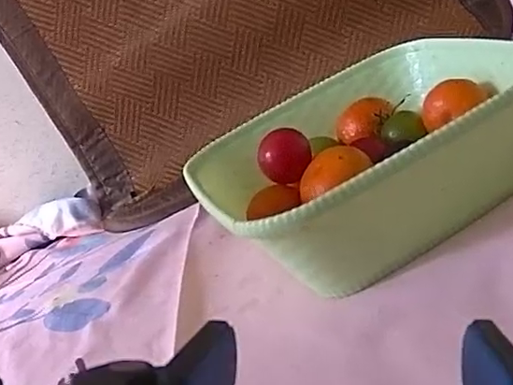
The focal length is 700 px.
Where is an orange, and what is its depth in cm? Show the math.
Position in the image: (338, 156)
Edges: (300, 185), (360, 150)
Size in the image = sqrt((360 - 300)**2 + (185 - 150)**2) = 69 px
True size ~ 3.5 cm
Depth = focal length * true size / size in the image = 700 * 3.5 / 69 = 35.5 cm
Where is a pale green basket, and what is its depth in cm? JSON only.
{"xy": [353, 235], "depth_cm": 28.3}
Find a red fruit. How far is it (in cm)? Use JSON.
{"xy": [286, 148], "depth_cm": 35.4}
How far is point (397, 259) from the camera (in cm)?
30.0
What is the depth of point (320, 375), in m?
0.261
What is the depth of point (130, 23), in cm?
55.0
